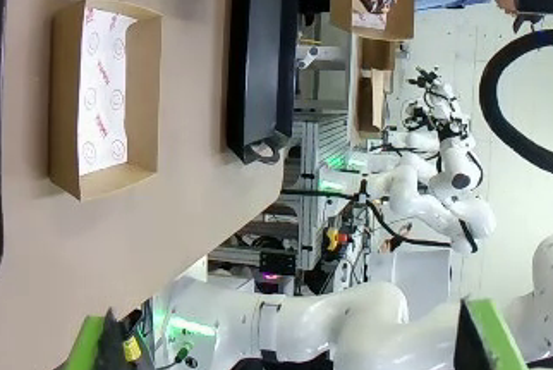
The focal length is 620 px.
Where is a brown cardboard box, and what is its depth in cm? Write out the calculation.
Position in the image: (143, 35)
Endpoints: (103, 195), (107, 1)
Size in the image = √((107 - 103)² + (195 - 1)²) = 194 px
True size ≈ 15.7 cm
Distance from the camera = focal length · true size / size in the image = 620 · 15.7 / 194 = 50.2 cm
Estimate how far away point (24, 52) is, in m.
0.398
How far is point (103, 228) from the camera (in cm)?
51.8
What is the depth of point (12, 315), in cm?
38.4
